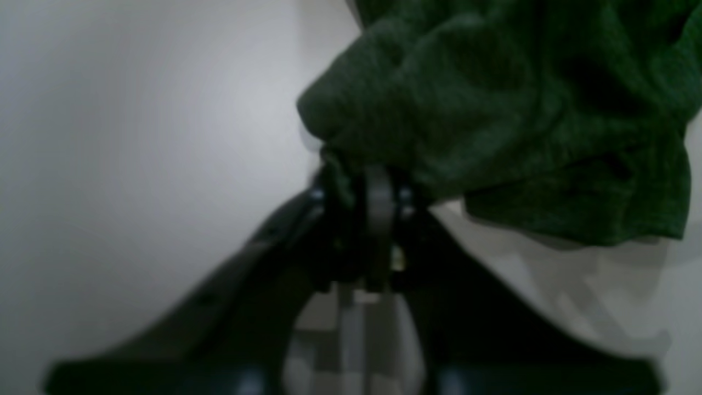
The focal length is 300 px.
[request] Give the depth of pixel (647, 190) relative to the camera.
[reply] 10.4 cm from the camera.
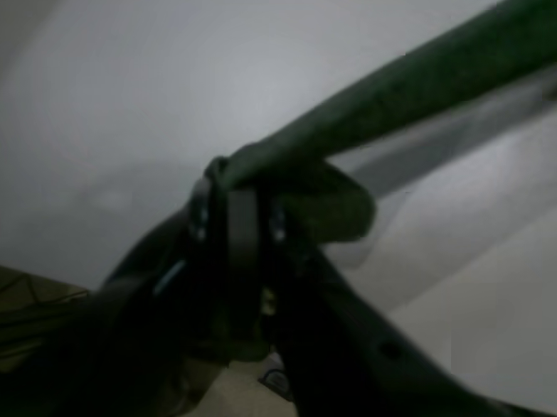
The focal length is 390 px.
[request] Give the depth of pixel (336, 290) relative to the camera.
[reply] 7.6 cm from the camera.
